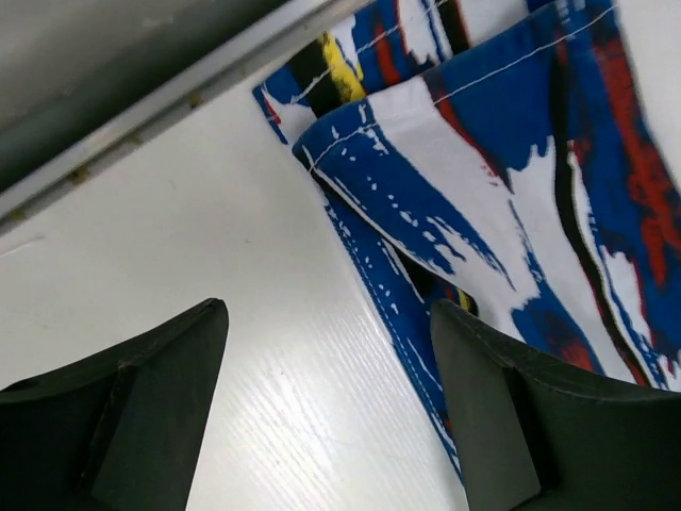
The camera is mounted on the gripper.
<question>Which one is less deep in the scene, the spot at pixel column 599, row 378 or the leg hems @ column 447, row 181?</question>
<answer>The spot at pixel column 599, row 378</answer>
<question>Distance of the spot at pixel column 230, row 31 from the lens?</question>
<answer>18.3 centimetres</answer>
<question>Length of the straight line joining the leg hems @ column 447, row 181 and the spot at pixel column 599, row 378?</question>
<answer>12.9 centimetres</answer>
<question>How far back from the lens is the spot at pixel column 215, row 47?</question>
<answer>18.5 centimetres</answer>
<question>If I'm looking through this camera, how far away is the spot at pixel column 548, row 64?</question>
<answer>17.8 centimetres</answer>
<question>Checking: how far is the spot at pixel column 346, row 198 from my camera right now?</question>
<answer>19.4 centimetres</answer>
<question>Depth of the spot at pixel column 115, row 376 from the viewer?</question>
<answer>8.0 centimetres</answer>
